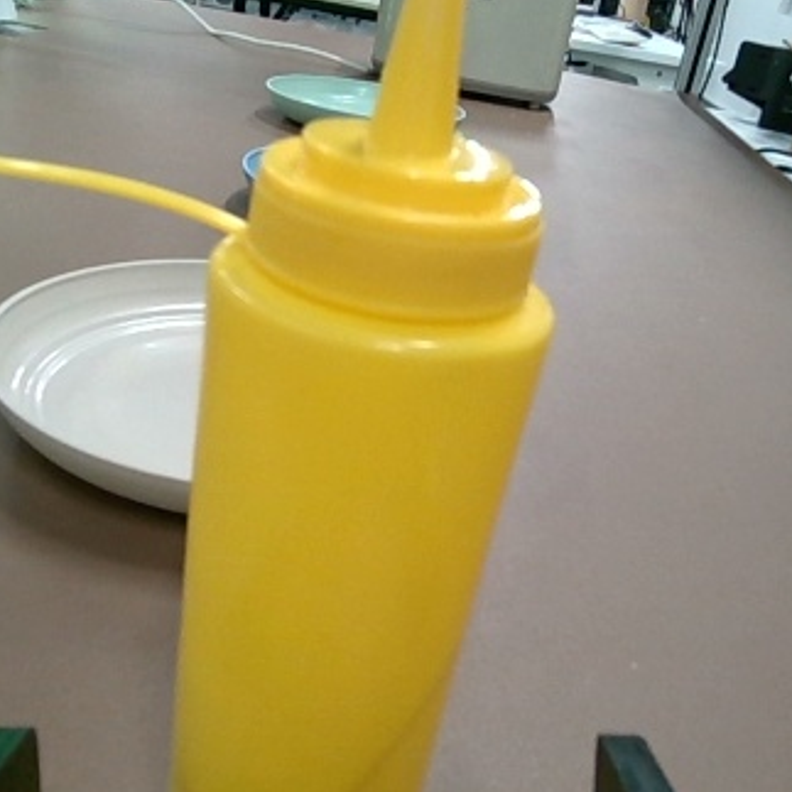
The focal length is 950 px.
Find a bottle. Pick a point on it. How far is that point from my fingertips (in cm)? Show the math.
Where the fingertips would meet: at (326, 754), depth ~ 16.4 cm
Bottle: at (378, 324), depth ~ 10.9 cm
Ahead = object depth - fingertip depth = 10.9 - 16.4 = -5.5 cm
Right of the fingertips ~ 1.0 cm
Down from the fingertips ~ -6.9 cm
Total distance = sqrt(ahead**2 + right**2 + down**2) = sqrt((-5.5)**2 + 1.0**2 + (-6.9)**2) = 8.9 cm
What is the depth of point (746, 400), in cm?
46.8
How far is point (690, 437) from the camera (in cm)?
41.9
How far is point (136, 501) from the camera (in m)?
0.29
